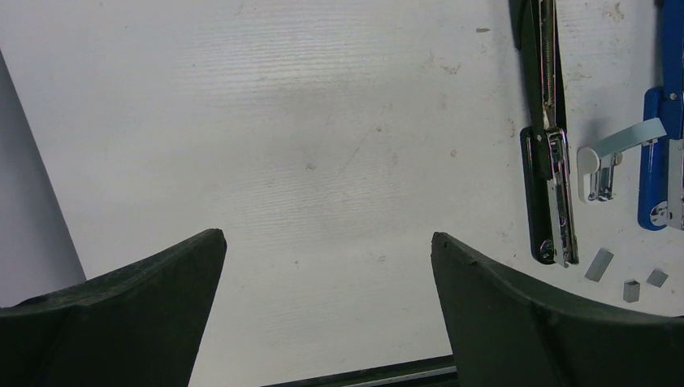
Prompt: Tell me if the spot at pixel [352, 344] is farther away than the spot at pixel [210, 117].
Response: yes

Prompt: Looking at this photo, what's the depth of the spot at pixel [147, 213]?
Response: approx. 32.3 centimetres

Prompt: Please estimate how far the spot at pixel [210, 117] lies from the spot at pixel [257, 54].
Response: approx. 6.7 centimetres

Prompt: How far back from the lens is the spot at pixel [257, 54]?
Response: approx. 29.5 centimetres

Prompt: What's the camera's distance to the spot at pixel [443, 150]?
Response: approx. 33.7 centimetres

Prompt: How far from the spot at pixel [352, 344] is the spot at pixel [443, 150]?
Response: approx. 23.2 centimetres

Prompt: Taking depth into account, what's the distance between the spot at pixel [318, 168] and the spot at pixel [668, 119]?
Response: approx. 33.6 centimetres

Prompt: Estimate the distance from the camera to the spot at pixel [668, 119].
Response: approx. 33.4 centimetres

